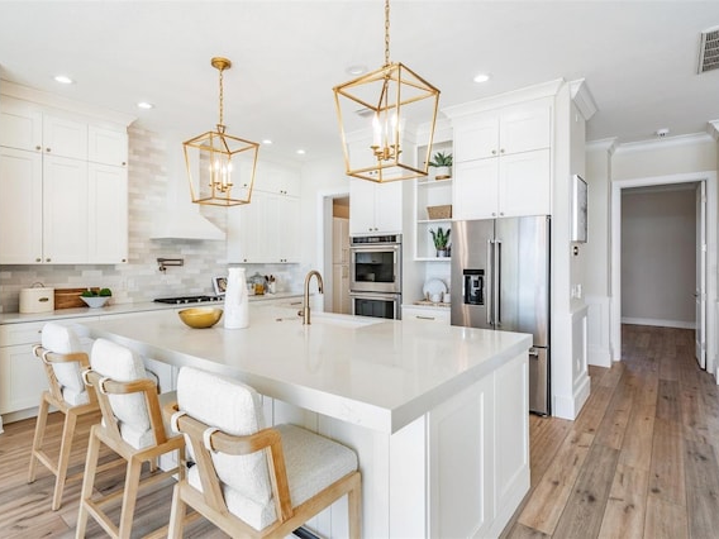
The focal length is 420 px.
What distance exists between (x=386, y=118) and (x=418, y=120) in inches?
112

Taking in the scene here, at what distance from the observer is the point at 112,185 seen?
4.05 metres

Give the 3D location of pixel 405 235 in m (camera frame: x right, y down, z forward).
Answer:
(0.50, -0.37, 4.63)

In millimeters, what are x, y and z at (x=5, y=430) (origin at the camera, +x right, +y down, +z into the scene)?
(-2706, 1234, 3177)

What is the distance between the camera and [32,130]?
11.6ft

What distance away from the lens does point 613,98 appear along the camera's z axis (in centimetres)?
377

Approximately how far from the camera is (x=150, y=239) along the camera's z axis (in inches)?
184

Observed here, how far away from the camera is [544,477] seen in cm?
254

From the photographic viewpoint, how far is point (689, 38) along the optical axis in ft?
9.14

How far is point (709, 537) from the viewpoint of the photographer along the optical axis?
6.67ft

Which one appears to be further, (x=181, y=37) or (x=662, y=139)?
(x=662, y=139)

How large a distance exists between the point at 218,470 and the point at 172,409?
0.26 meters

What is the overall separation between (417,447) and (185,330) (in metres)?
1.62

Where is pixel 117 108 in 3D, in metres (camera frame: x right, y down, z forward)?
(-2.28, -1.51, 3.92)

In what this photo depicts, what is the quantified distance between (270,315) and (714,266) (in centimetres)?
495

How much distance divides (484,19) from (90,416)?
4.16m

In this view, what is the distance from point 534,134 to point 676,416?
8.66 ft

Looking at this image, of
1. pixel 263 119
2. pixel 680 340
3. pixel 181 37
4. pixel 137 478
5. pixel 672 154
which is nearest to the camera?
pixel 137 478

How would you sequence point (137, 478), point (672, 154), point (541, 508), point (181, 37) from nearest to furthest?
1. point (137, 478)
2. point (541, 508)
3. point (181, 37)
4. point (672, 154)

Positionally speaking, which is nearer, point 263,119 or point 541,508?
point 541,508

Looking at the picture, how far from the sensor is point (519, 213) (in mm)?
3712

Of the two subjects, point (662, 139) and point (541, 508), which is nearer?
point (541, 508)

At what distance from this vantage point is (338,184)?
578cm
